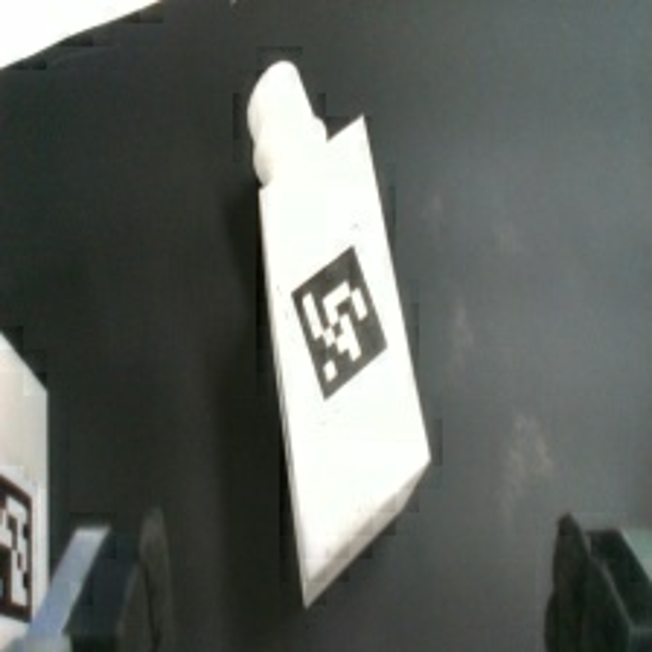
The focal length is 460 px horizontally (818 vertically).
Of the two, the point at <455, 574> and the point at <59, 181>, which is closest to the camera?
point at <455, 574>
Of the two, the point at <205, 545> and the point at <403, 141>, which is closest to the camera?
point at <205, 545>
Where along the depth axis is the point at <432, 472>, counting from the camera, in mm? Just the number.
151
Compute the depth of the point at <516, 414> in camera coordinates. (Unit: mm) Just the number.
158
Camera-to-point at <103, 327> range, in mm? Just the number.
155
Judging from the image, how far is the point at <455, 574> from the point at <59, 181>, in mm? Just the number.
156
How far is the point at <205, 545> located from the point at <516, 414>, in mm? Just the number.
105
